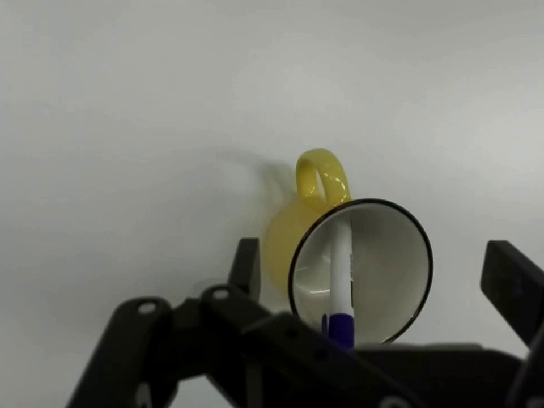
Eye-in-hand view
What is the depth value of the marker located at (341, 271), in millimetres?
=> About 268 mm from the camera.
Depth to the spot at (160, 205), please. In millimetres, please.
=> Roughly 296 mm from the viewpoint.
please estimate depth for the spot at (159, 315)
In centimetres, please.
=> It's 10.6 cm away.
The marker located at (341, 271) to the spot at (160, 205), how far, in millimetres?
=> Roughly 133 mm.
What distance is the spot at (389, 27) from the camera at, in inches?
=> The depth is 12.6 in.
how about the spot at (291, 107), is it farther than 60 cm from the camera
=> No.
